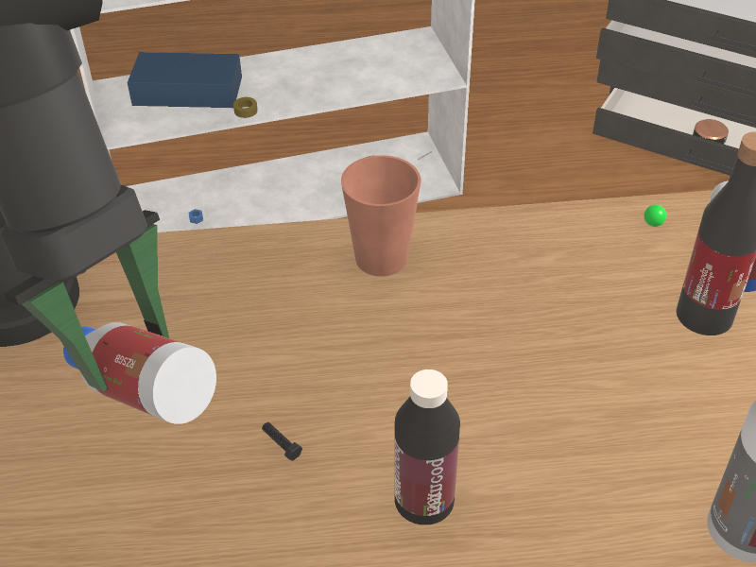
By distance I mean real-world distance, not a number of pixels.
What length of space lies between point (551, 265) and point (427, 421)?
0.385 meters

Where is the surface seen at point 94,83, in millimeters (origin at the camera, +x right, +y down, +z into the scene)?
(-644, -455, 2360)

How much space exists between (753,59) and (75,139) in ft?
7.243

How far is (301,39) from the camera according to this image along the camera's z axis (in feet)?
10.112

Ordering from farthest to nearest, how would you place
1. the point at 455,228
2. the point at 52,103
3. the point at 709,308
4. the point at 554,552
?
the point at 455,228 → the point at 709,308 → the point at 554,552 → the point at 52,103

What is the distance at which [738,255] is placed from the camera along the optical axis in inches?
39.70

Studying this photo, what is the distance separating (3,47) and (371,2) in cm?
279.6

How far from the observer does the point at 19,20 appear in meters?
0.541

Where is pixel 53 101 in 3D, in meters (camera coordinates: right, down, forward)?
(-0.178, -0.100, 0.569)

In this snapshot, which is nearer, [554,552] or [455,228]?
[554,552]

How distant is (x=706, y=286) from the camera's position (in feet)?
3.435

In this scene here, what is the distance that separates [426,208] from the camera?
8.318 feet

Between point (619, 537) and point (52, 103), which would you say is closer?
point (52, 103)

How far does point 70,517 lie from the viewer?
94.1cm

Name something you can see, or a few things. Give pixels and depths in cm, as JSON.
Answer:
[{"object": "bottle", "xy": [151, 371], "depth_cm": 62.9}]

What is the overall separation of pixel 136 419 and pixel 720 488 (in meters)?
0.549

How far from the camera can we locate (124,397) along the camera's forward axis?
2.138 ft

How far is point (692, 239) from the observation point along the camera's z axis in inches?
47.07
